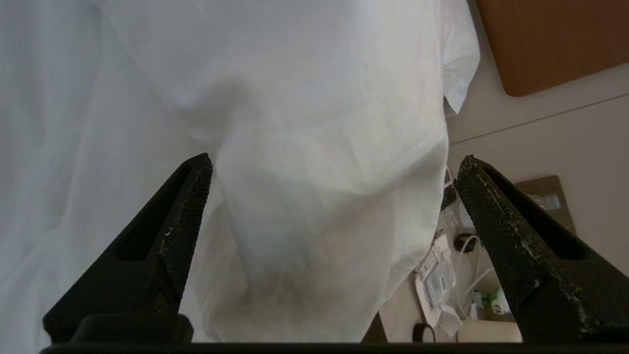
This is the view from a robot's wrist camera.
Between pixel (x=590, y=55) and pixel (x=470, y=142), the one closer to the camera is pixel (x=590, y=55).
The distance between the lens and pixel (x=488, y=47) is 761 mm.
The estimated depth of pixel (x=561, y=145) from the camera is 727 mm.
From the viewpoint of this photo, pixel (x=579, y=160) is 712 mm away.
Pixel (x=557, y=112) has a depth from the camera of 719 mm.
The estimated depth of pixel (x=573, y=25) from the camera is 643 mm.
